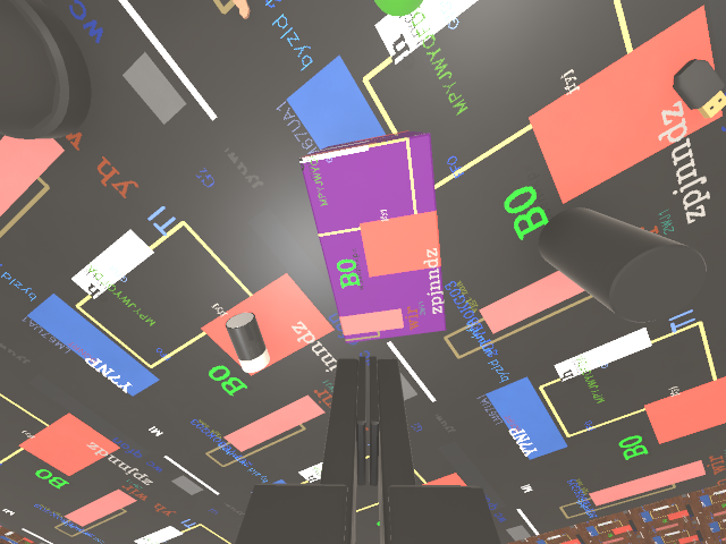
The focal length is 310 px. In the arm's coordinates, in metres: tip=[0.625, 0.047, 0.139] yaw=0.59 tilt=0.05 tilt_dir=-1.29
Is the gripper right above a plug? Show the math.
Plug: pixel (700, 87)
Where the gripper would land: (369, 278)
Offset right in the image ~ 0.208 m
Offset up in the image ~ 0.091 m
Image right, in the arm's axes = (cos(yaw), sin(yaw)) = (cos(0.59), sin(0.59)) = (0.831, 0.556)
Image up, in the arm's axes = (-sin(yaw), cos(yaw)) = (-0.556, 0.831)
Move = offset right * image right + offset up * image up = 0.208 * (0.831, 0.556) + 0.091 * (-0.556, 0.831) = (0.122, 0.191) m
New position = tip + move = (0.625, 0.047) + (0.122, 0.191) = (0.747, 0.238) m
Length of the move = sqrt(0.122**2 + 0.191**2) = 0.227 m
Lined up (within 0.02 m)? 0.227 >= 0.02, so no
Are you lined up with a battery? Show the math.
Battery: pixel (247, 341)
Where the gripper would land: (369, 278)
Offset right in the image ~ -0.106 m
Offset up in the image ~ -0.100 m
Image right, in the arm's axes = (cos(yaw), sin(yaw)) = (cos(0.59), sin(0.59)) = (0.831, 0.556)
Image up, in the arm's axes = (-sin(yaw), cos(yaw)) = (-0.556, 0.831)
Move = offset right * image right + offset up * image up = -0.106 * (0.831, 0.556) + (-0.100) * (-0.556, 0.831) = (-0.032, -0.142) m
New position = tip + move = (0.625, 0.047) + (-0.032, -0.142) = (0.593, -0.095) m
Length of the move = sqrt((-0.032)**2 + (-0.142)**2) = 0.146 m
Lined up (within 0.02 m)? 0.146 >= 0.02, so no
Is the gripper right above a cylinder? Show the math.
Cylinder: pixel (623, 264)
Where the gripper would land: (369, 278)
Offset right in the image ~ 0.139 m
Offset up in the image ~ 0.001 m
Image right, in the arm's axes = (cos(yaw), sin(yaw)) = (cos(0.59), sin(0.59)) = (0.831, 0.556)
Image up, in the arm's axes = (-sin(yaw), cos(yaw)) = (-0.556, 0.831)
Move = offset right * image right + offset up * image up = 0.139 * (0.831, 0.556) + 0.001 * (-0.556, 0.831) = (0.115, 0.078) m
New position = tip + move = (0.625, 0.047) + (0.115, 0.078) = (0.740, 0.125) m
Length of the move = sqrt(0.115**2 + 0.078**2) = 0.139 m
Lined up (within 0.02 m)? 0.139 >= 0.02, so no
